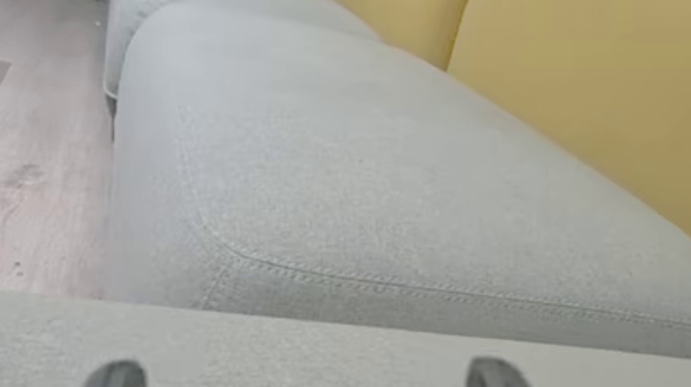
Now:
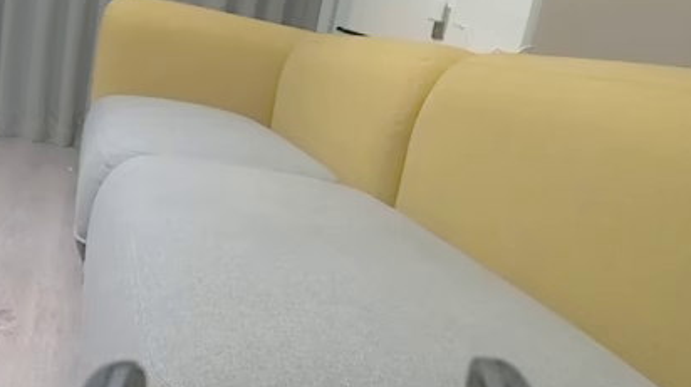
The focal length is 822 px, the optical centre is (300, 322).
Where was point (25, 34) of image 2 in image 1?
out of view
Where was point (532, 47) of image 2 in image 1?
out of view
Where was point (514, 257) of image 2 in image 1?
[578, 130]
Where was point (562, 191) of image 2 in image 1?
[641, 58]
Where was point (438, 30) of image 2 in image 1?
out of view
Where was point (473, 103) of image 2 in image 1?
out of view
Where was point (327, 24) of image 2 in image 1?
out of view
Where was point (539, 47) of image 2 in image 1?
out of view
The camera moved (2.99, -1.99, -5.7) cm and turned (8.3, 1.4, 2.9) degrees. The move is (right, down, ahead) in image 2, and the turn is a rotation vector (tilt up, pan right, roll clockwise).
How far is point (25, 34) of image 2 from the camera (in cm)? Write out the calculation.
In image 1: out of view, so can't triangulate
Depth by eye ≈ 330.4 cm
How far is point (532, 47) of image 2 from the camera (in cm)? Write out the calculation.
In image 1: out of view, so can't triangulate
Depth by eye ≈ 188.4 cm
